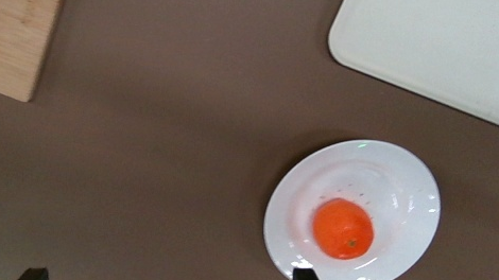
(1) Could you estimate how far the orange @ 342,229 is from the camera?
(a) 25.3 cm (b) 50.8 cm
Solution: b
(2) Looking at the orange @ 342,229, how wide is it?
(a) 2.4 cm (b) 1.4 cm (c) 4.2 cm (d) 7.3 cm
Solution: d
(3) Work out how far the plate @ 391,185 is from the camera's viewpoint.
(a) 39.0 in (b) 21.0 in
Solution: b
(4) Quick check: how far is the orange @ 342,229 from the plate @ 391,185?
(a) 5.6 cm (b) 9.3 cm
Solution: b
